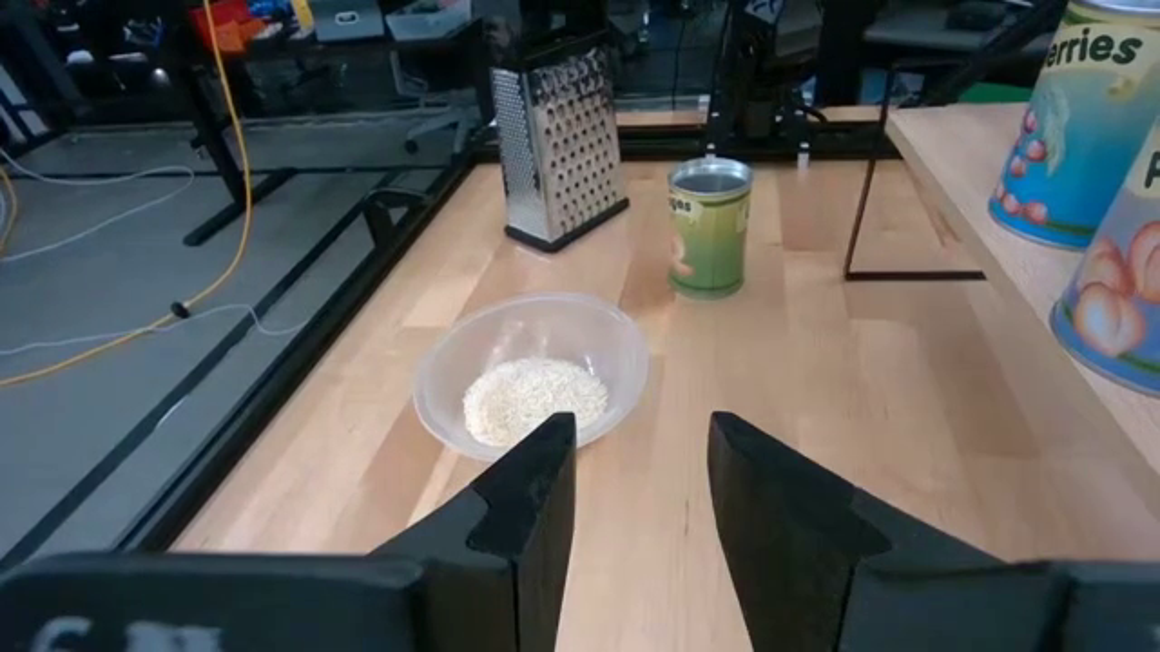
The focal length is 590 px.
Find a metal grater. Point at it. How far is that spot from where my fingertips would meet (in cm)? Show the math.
Where the fingertips would meet: at (640, 434), depth ≈ 11.0 cm
Metal grater: at (553, 98), depth ≈ 52.7 cm
Forward = object depth − fingertip depth = 52.7 − 11.0 = 41.7 cm
Right of the fingertips ≈ -3.9 cm
Down from the fingertips ≈ -22.9 cm
Distance = √(forward² + right² + down²) = √(41.7² + (-3.9)² + (-22.9)²) = 47.7 cm
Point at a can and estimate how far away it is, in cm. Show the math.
Pixel: (711, 182)
Opposite edges: (710, 158), (710, 297)
Size in the image = 297 − 158 = 139 px
Real size ≈ 11.7 cm
Distance = focal length × real size ÷ size in the image = 590 × 11.7 ÷ 139 = 49.7 cm
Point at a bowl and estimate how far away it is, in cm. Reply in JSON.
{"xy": [553, 325], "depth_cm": 45.3}
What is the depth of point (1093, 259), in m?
0.206
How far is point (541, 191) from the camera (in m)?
0.559
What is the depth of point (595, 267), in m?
0.564
